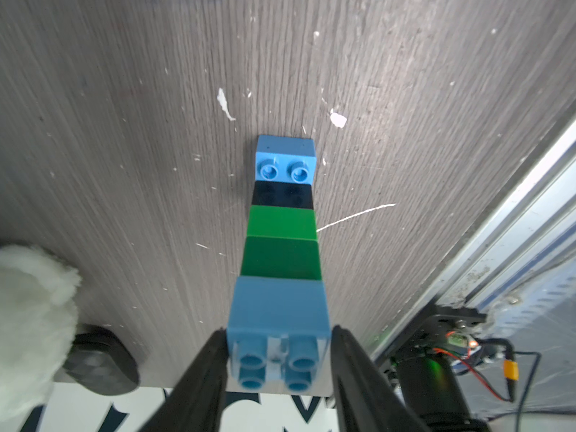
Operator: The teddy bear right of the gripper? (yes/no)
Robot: No.
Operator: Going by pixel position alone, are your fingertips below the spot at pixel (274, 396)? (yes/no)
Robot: No.
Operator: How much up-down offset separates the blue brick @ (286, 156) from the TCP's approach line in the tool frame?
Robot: 5.4 cm up.
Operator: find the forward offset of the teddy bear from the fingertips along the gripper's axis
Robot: 6.6 cm.
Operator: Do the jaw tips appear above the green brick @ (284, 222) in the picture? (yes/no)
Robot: No.
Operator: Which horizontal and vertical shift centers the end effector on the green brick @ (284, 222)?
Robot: 0.3 cm to the right; 3.2 cm up.
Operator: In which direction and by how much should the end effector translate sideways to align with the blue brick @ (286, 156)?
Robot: 0.5 cm to the right.
